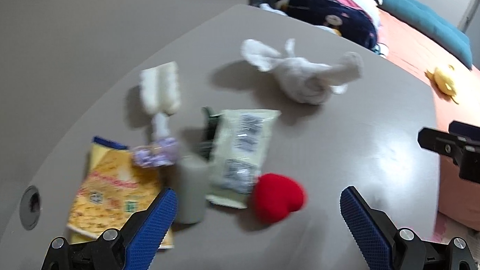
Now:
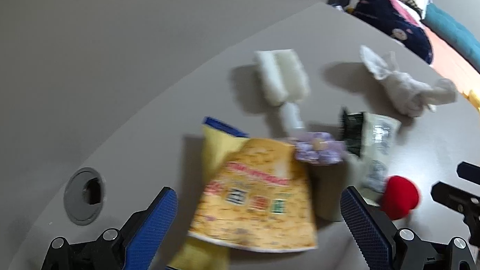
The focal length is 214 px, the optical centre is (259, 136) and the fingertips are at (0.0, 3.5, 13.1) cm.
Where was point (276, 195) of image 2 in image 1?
[127, 197]
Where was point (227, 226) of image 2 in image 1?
[91, 221]
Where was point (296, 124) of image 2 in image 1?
[164, 132]
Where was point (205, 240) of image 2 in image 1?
[76, 231]
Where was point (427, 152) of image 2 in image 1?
[330, 141]
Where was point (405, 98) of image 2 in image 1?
[295, 85]
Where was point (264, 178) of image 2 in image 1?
[112, 182]
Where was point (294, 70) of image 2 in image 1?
[166, 82]
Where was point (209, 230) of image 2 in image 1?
[78, 223]
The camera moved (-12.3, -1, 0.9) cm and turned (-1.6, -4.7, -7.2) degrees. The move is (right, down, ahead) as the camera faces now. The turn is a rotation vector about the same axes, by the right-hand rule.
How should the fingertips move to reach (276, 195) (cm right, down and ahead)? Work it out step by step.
Match in image 1: (127, 197)
Lens distortion: too large to triangulate
Depth by eye ≈ 15.9 cm
Right of the camera = (x - centre x) × depth / focal length = (276 - 259) × 15.9 / 214 = 1.3 cm
Down from the camera = (y - centre y) × depth / focal length = (195 - 136) × 15.9 / 214 = 4.4 cm
Offset = (right, down, depth) - fingertips = (1.3, 4.4, 15.9) - (0.0, 3.5, 13.1) = (1.3, 0.9, 2.8) cm
Between the fingers? no
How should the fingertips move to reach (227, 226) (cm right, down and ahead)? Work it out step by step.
Match in image 1: (91, 221)
Lens distortion: too large to triangulate
Depth by eye ≈ 13.7 cm
Right of the camera ≈ -2.2 cm
Down from the camera ≈ 6.2 cm
Offset = (right, down, depth) - fingertips = (-2.2, 6.2, 13.7) - (0.0, 3.5, 13.1) = (-2.2, 2.7, 0.6) cm
Between the fingers? no
